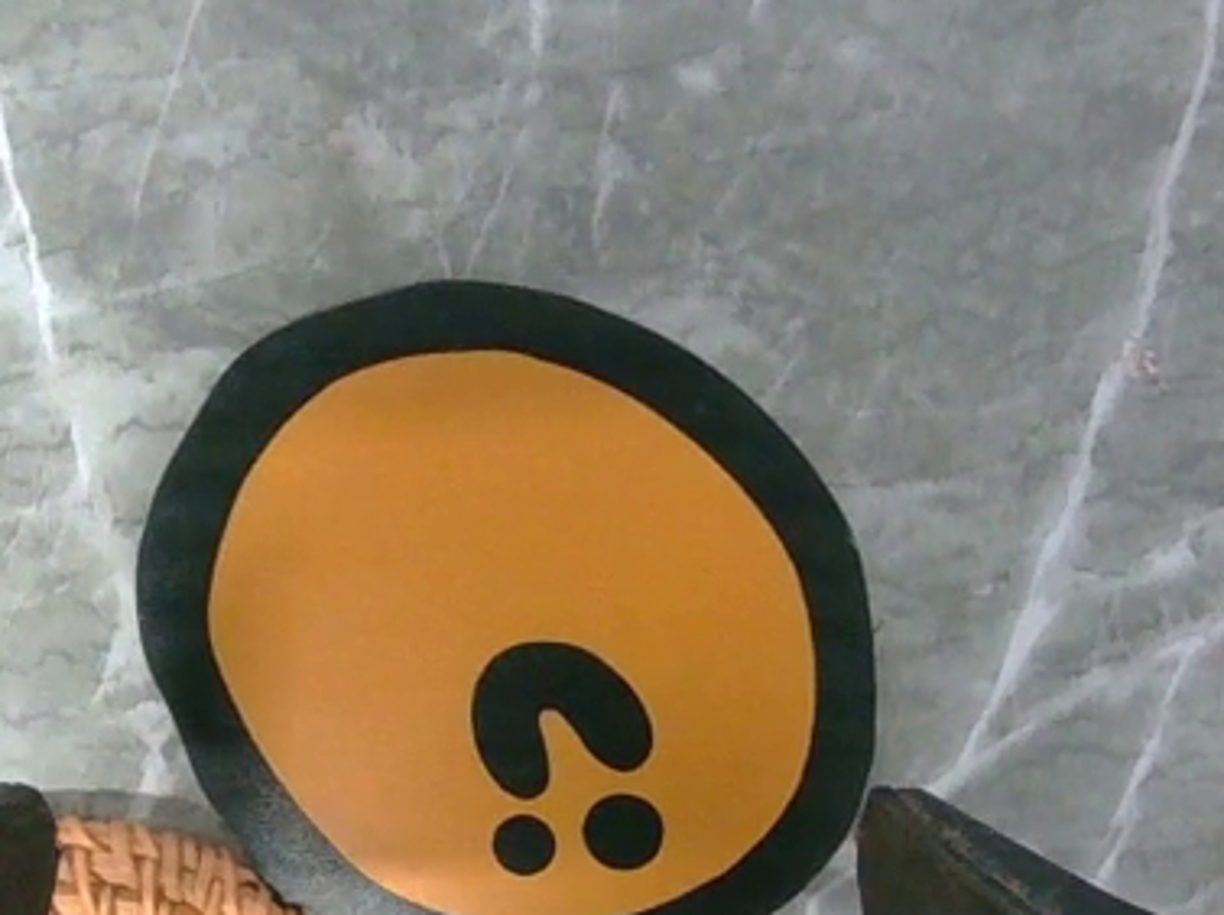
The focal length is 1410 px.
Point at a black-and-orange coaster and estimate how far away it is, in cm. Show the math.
Position in the image: (504, 611)
Edges: (197, 766), (826, 493)
Size in the image = √((826 − 197)² + (766 − 493)²) = 686 px
Real size ≈ 8.3 cm
Distance = focal length × real size / size in the image = 1410 × 8.3 / 686 = 17.1 cm
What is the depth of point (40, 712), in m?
0.175
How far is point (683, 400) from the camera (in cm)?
16.5
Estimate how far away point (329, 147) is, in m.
0.163
